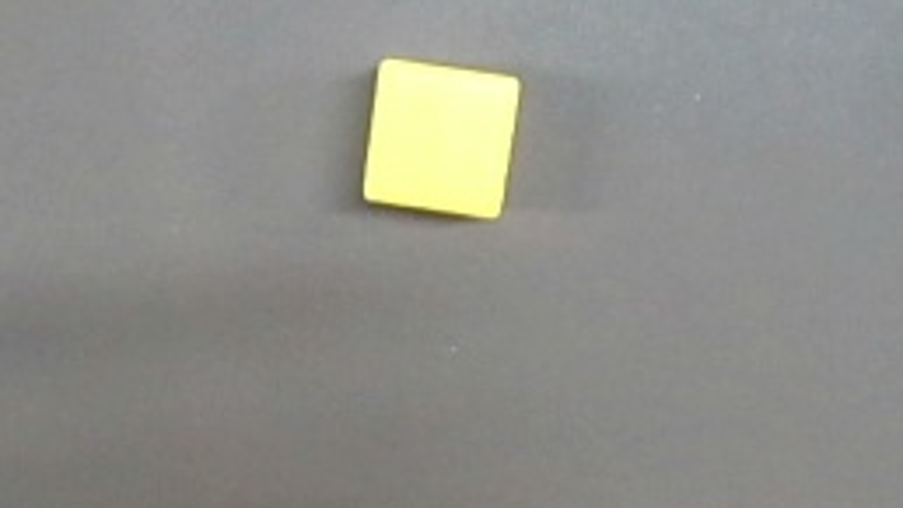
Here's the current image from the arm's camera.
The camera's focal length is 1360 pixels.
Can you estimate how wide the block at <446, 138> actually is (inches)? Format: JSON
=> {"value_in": 2.0}
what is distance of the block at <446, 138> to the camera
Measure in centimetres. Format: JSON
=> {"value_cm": 49.1}
